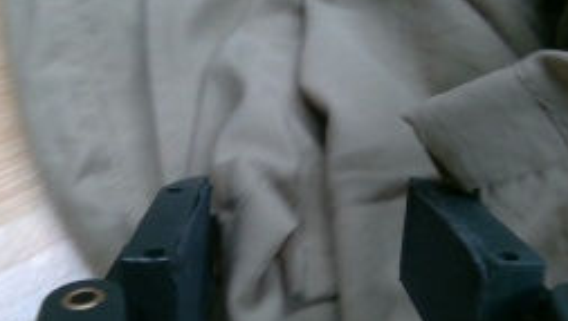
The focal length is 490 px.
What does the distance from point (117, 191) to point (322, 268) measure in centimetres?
5.3

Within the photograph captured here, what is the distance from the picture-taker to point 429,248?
0.087m

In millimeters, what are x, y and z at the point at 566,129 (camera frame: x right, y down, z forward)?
(53, -6, 93)

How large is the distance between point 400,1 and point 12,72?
0.130 metres

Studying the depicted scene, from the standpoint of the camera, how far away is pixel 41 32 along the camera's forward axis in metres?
0.153

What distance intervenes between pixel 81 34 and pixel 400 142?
105mm

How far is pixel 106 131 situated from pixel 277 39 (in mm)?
65

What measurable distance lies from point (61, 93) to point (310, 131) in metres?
0.072

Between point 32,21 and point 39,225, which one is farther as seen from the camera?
point 32,21

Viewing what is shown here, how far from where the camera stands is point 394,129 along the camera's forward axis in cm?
13.2

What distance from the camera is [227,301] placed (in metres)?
0.100

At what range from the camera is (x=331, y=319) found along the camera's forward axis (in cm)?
10.4

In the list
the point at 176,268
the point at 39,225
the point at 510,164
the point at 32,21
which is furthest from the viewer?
the point at 32,21

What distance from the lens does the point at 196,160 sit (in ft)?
0.418

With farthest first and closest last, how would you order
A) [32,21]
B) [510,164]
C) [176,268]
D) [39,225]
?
[32,21] > [39,225] > [510,164] > [176,268]

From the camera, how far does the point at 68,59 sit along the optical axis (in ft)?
0.484

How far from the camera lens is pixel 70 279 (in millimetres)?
117

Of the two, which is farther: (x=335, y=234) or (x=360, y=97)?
(x=360, y=97)

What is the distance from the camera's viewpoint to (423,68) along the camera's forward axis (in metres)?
0.163

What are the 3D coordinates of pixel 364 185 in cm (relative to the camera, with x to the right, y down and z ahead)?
(2.0, 0.6, 12.2)

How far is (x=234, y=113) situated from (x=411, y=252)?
0.216 ft

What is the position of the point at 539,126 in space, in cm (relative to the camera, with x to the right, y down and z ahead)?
(4.8, -0.6, 9.4)

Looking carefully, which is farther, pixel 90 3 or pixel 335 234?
pixel 90 3
